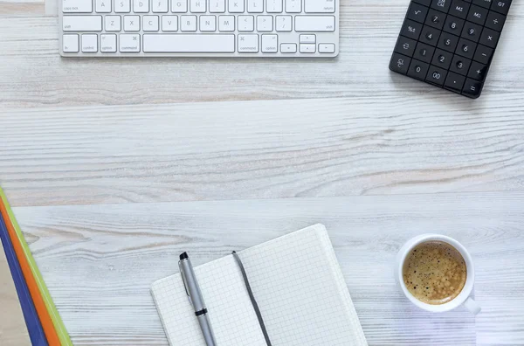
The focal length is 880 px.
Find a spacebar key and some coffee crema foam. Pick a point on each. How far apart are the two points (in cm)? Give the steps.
Spacebar key: at (189, 43), depth ≈ 87.2 cm
Coffee crema foam: at (434, 273), depth ≈ 86.1 cm
Gap across the image ≈ 33.1 cm
Depth gap = 87.2 − 86.1 = 1.1 cm
Straight-line distance = √(gap across the image² + depth gap²) = √(33.1² + 1.1²) = 33.1 cm
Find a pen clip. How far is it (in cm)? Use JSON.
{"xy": [184, 280], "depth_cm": 85.3}
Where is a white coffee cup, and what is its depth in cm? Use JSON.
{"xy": [468, 278], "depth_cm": 84.7}
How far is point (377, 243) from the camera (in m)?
0.879
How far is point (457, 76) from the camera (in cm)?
87.2
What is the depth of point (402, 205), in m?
0.882
